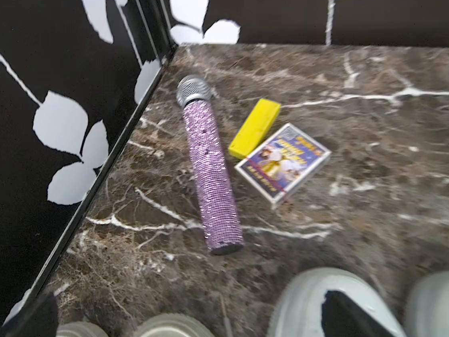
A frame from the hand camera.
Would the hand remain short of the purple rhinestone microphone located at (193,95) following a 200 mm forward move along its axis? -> yes
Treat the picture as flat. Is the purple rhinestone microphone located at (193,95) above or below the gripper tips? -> above
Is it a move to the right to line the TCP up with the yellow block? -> yes
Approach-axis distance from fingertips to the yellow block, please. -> 274 mm
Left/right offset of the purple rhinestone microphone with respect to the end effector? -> right by 11 mm
